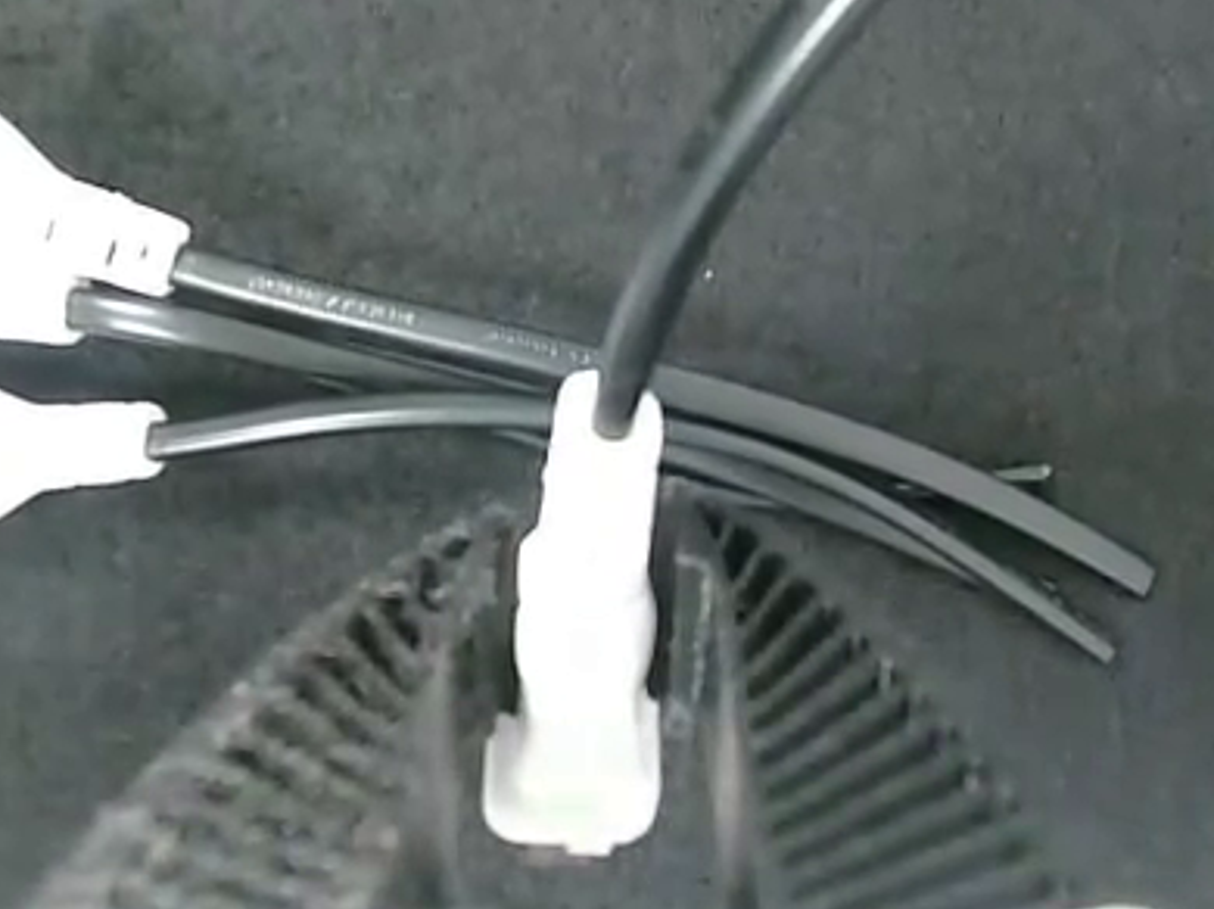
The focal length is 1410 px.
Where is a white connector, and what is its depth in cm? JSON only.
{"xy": [568, 764], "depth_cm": 12.4}
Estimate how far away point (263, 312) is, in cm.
16.9
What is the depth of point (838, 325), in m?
0.188
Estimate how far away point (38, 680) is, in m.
0.187
